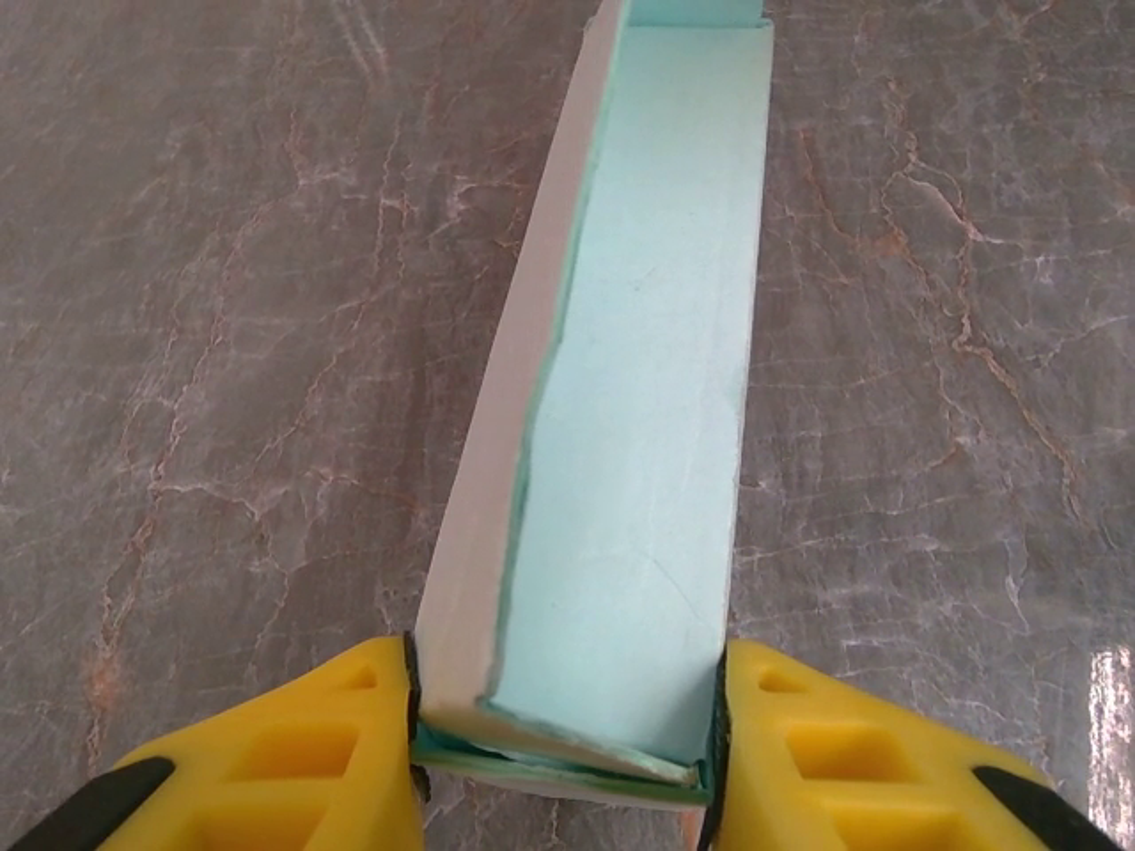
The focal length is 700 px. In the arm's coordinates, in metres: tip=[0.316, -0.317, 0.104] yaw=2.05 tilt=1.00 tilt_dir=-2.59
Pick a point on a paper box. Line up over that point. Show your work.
Paper box: at (570, 633)
Spot straight below the gripper: (567, 685)
Gap right in the picture ≈ 0.002 m
Gap up in the picture ≈ 0.004 m
Picture right, in the arm's axes = (cos(yaw), sin(yaw)) = (cos(2.05), sin(2.05)) = (-0.461, 0.887)
Picture up, in the arm's axes = (-sin(yaw), cos(yaw)) = (-0.887, -0.461)
Move = gap right · picture right + gap up · picture up = 0.002 · (-0.461, 0.887) + 0.004 · (-0.887, -0.461) = (-0.004, 0.000) m
Target = tip + move = (0.316, -0.317) + (-0.004, 0.000) = (0.312, -0.317) m
Length of the move = √((-0.004)² + 0.000²) = 0.004 m
Lined up already (within 0.02 m)? 0.004 < 0.02, so yes
